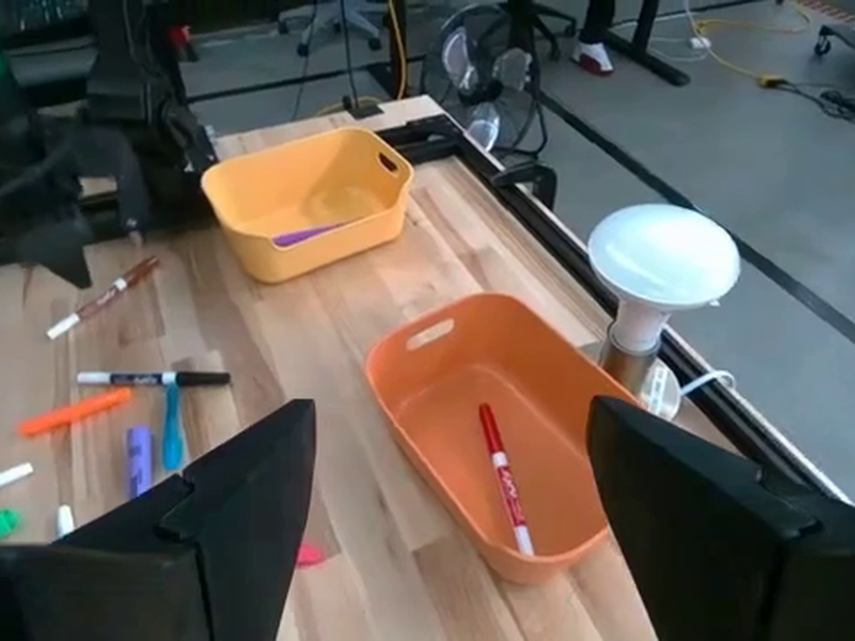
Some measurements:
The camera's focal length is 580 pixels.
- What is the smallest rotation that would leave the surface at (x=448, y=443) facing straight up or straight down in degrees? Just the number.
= 1
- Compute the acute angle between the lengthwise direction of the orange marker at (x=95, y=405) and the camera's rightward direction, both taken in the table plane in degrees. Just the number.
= 28
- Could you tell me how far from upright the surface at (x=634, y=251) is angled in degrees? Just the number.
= 74
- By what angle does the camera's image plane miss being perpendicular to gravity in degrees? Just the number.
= 45
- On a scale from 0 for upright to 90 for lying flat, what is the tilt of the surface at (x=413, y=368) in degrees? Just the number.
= 7
